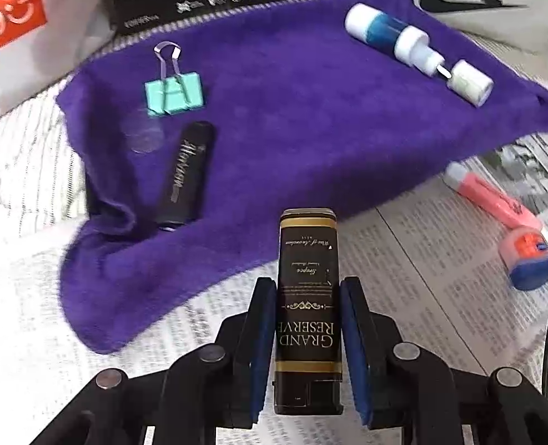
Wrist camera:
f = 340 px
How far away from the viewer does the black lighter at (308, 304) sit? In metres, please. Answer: 0.115 metres
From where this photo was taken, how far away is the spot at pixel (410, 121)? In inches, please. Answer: 9.0 inches
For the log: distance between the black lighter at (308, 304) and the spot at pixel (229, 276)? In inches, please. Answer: 2.8 inches
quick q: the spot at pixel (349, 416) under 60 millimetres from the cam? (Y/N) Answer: N
